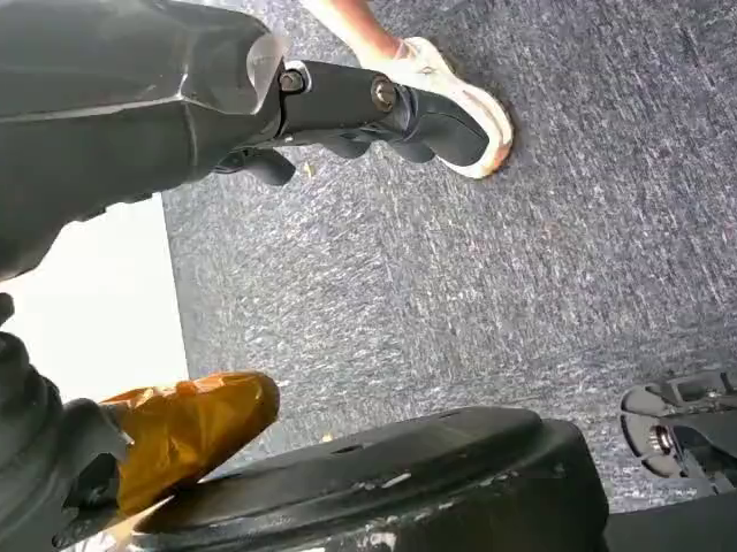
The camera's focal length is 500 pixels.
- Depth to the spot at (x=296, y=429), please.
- 22.0 inches
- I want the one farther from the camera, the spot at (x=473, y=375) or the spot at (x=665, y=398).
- the spot at (x=473, y=375)
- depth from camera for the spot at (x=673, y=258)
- 11.6 inches
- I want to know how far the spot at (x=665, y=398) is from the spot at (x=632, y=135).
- 6.1 inches
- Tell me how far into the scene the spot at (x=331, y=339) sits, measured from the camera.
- 19.9 inches
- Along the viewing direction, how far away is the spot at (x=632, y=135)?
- 12.0 inches
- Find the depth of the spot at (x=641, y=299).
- 12.1 inches
